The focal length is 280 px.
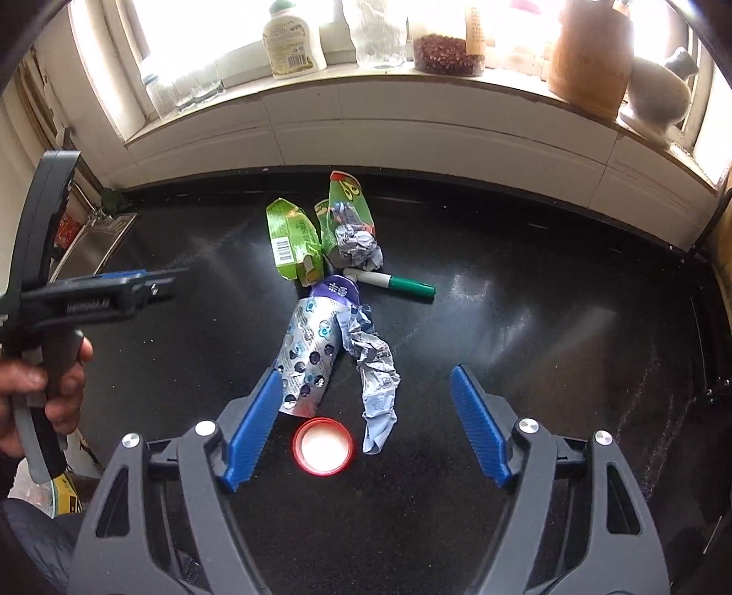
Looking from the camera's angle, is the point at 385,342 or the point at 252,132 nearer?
the point at 385,342

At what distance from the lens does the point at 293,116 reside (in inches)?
12.16

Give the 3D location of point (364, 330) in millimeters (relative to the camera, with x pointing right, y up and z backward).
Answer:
(-3, -23, -252)

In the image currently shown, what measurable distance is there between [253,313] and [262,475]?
0.177 metres

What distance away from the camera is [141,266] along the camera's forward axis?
38.8cm

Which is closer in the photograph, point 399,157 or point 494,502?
point 494,502

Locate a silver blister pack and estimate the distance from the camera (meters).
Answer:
(306, 361), 0.232 meters

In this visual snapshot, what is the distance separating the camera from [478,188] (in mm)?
316

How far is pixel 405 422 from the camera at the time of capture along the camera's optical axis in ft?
0.749

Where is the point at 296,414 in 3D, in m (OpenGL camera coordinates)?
(-0.060, -0.093, -0.221)

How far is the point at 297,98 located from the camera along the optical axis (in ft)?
0.925

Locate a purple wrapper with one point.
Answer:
[333, 290]

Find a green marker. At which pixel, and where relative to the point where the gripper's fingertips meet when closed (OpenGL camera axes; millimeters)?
[398, 284], offset (30, 56, -158)

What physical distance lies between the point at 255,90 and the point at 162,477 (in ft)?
1.363

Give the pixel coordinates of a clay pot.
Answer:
(590, 55)

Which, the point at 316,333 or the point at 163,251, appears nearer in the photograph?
the point at 316,333

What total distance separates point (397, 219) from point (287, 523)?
0.364 meters

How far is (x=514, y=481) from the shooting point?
0.061 m

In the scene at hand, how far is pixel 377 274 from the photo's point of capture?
294mm

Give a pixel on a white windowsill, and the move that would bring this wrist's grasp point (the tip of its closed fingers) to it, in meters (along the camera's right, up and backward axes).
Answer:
(374, 75), offset (0.006, 0.289, -0.107)

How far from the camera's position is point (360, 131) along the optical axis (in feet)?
1.020

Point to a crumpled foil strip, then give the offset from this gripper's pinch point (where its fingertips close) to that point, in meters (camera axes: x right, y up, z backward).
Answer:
[375, 380], offset (0.006, -0.027, -0.102)

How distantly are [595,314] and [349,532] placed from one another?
0.344 meters
